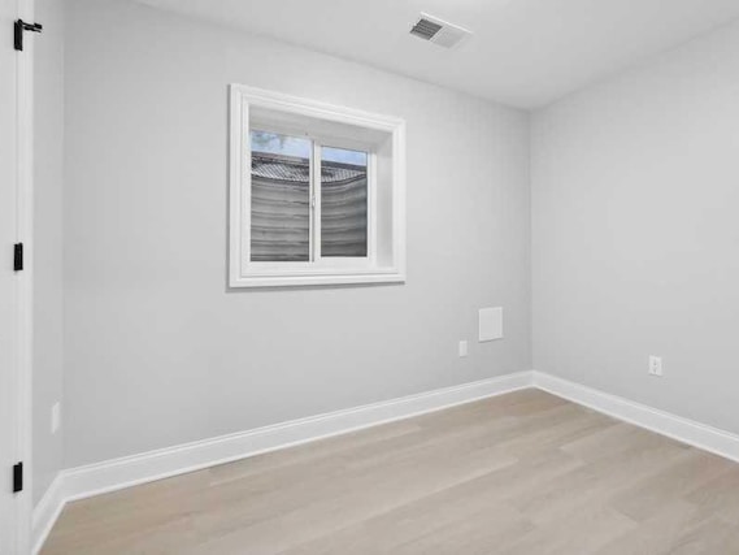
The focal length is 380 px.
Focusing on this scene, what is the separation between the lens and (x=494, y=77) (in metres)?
2.78

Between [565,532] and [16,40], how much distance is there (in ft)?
9.18

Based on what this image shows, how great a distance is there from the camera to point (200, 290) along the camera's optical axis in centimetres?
216

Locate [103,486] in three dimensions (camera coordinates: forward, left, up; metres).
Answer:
(1.94, 1.32, -1.04)

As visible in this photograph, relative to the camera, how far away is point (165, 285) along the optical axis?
208 cm

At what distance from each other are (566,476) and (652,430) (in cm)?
98

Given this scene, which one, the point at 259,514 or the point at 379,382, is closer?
the point at 259,514

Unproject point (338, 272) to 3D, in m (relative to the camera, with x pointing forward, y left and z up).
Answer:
(2.55, 0.20, 0.03)

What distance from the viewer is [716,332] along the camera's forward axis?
7.09 feet

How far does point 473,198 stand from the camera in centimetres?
309

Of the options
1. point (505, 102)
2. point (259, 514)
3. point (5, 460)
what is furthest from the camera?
point (505, 102)

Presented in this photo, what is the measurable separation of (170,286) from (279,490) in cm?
121

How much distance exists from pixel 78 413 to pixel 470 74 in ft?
10.4

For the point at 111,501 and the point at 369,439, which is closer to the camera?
the point at 111,501

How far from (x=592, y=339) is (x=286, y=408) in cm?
235

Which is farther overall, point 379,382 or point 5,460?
point 379,382

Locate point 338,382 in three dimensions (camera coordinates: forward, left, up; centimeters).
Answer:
(254, 20, -71)

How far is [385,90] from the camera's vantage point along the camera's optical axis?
2695 millimetres

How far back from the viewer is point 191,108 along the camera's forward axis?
2.14 m

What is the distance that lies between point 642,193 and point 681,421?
5.02ft

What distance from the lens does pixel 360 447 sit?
2339 mm

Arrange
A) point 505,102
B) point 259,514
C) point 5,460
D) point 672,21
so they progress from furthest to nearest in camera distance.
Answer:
1. point 505,102
2. point 672,21
3. point 259,514
4. point 5,460

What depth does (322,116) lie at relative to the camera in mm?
2461
